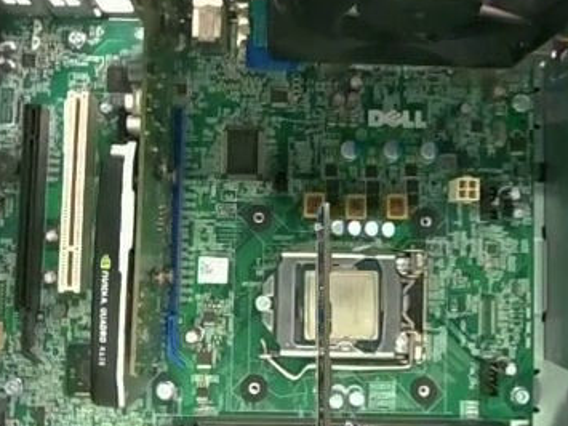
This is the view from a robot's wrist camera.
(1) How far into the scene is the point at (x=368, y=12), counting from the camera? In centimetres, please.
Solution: approx. 19.3 cm
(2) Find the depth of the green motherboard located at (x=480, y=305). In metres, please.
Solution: approx. 0.283 m
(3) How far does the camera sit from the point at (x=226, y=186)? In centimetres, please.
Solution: approx. 28.4 cm
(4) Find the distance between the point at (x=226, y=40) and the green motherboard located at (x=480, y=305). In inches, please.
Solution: approx. 6.4 in
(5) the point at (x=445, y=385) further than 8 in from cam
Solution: yes
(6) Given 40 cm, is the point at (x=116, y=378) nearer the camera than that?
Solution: yes
